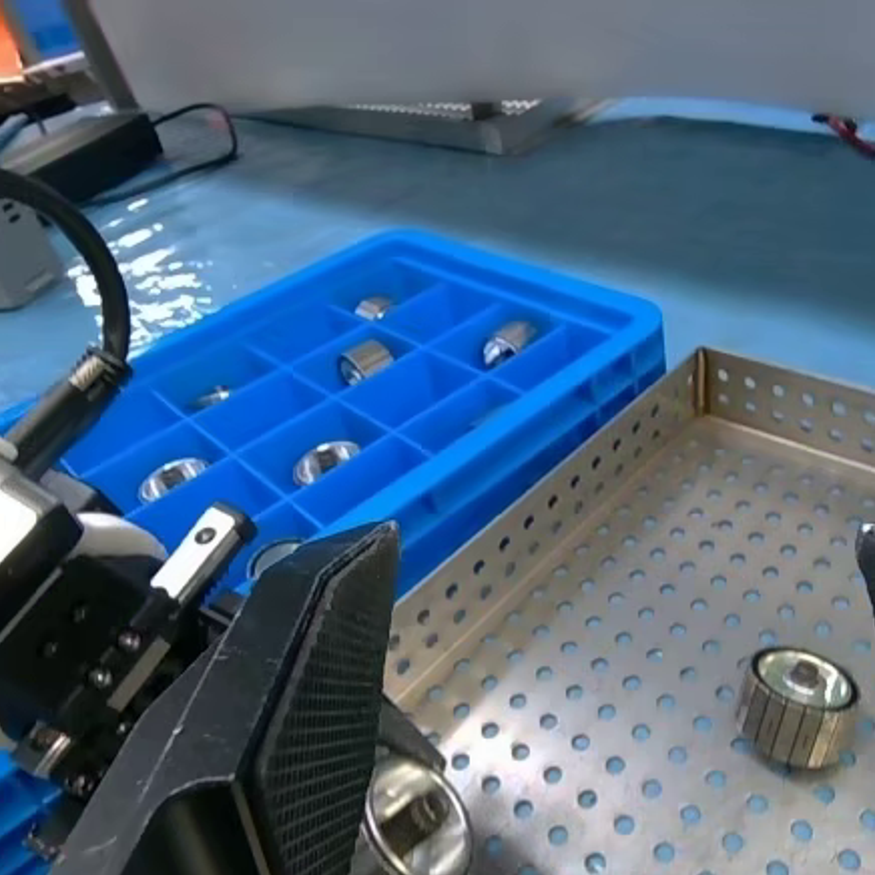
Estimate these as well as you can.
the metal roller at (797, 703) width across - 0.034 m
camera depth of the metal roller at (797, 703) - 0.235 m
